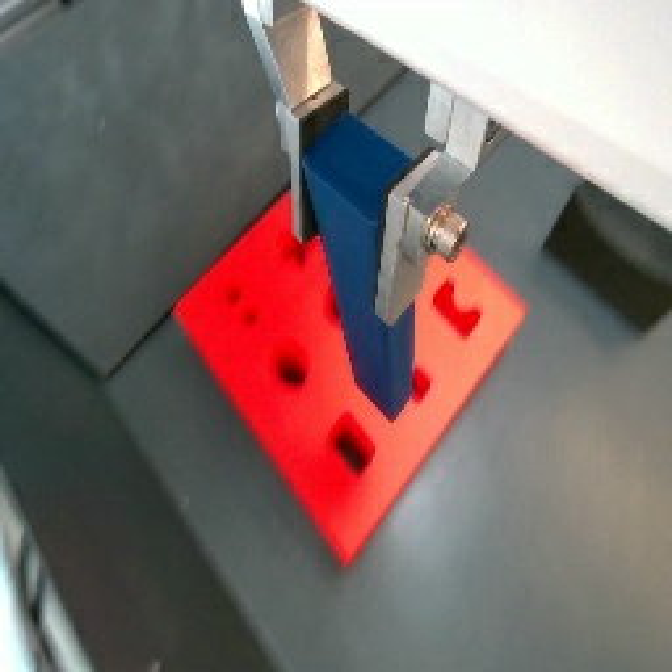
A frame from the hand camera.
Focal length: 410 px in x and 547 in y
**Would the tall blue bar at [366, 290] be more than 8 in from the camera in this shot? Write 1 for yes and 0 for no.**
0

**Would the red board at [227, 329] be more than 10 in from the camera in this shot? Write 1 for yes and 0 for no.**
1

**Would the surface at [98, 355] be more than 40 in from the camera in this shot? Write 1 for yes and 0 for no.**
0

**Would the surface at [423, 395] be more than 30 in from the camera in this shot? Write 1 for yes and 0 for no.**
0

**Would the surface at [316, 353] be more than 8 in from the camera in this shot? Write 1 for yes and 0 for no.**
1

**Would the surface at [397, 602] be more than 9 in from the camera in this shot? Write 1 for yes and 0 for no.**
1

